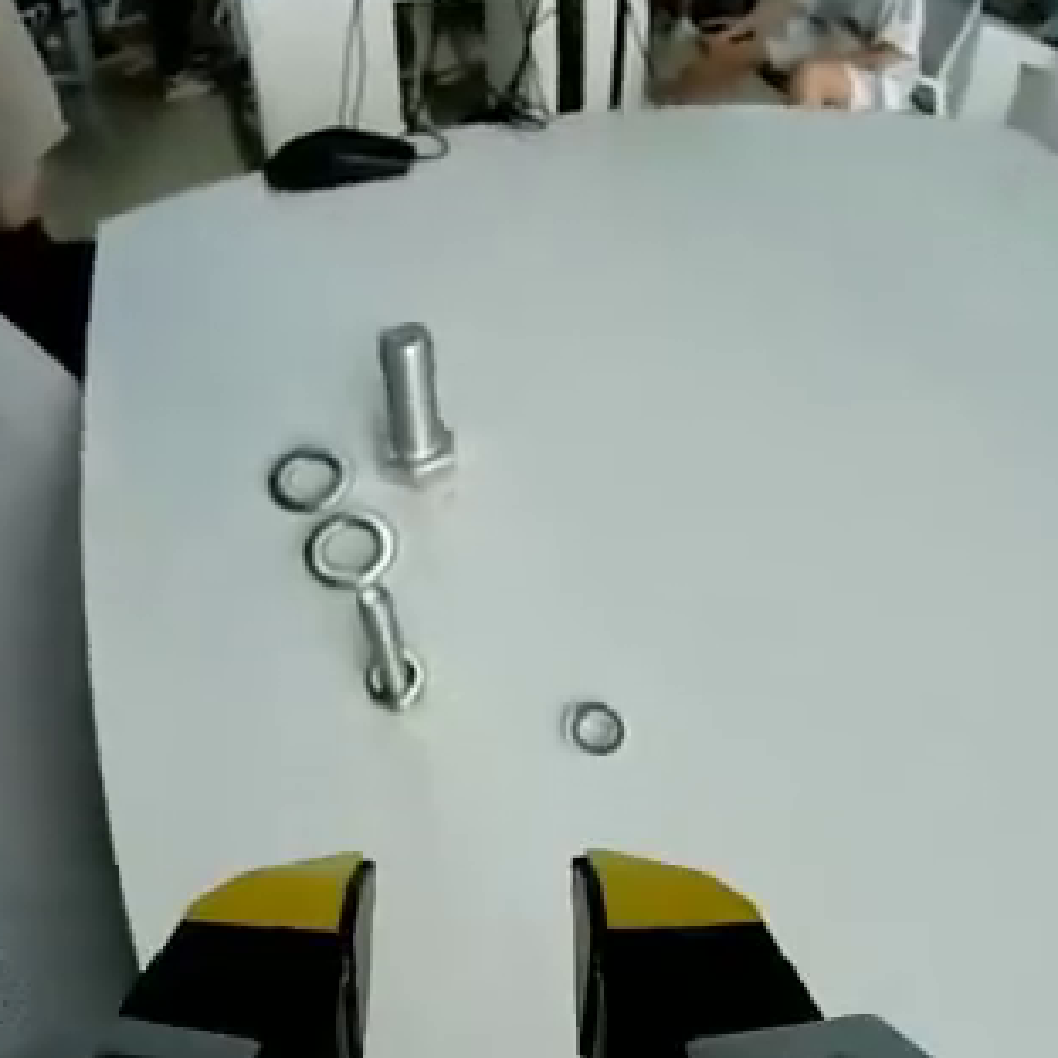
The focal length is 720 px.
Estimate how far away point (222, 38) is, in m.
3.073
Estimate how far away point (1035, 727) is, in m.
0.206
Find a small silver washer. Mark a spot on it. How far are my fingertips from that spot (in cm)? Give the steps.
Where the fingertips would meet: pixel (500, 832), depth ≈ 12.8 cm
Small silver washer: pixel (334, 523), depth ≈ 28.1 cm
Ahead = object depth - fingertip depth = 28.1 - 12.8 = 15.3 cm
Right of the fingertips ≈ -5.3 cm
Down from the fingertips ≈ -6.2 cm
Distance = √(ahead² + right² + down²) = √(15.3² + (-5.3)² + (-6.2)²) = 17.3 cm
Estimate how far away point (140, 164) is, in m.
2.473
